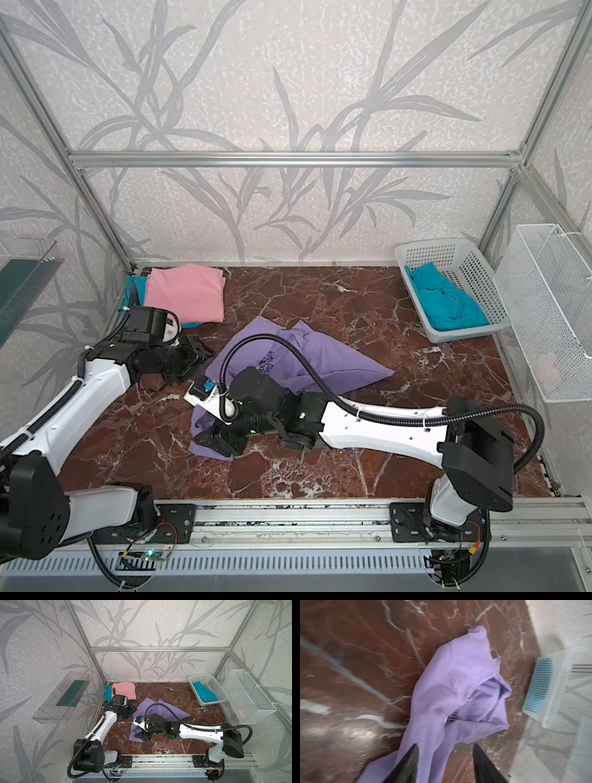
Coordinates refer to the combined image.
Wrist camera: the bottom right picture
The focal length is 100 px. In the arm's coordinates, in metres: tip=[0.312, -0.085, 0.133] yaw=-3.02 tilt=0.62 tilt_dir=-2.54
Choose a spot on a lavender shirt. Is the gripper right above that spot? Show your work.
Lavender shirt: pixel (458, 679)
Spot straight below the gripper: (410, 708)
Error right in the image: about 0.084 m
Error up in the image: about 0.050 m
Image right, in the arm's axes = (cos(yaw), sin(yaw)) = (cos(-3.02), sin(-3.02)) = (-0.993, -0.121)
Image up, in the arm's axes = (-sin(yaw), cos(yaw)) = (0.121, -0.993)
Move = error right * image right + error up * image up = 0.084 * (-0.993, -0.121) + 0.050 * (0.121, -0.993) = (-0.077, -0.060) m
New position = tip + move = (0.312, -0.085) + (-0.077, -0.060) = (0.235, -0.145) m
Length of the move = sqrt((-0.077)^2 + (-0.060)^2) = 0.098 m
Lined up (within 0.02 m)? 0.098 >= 0.02, so no
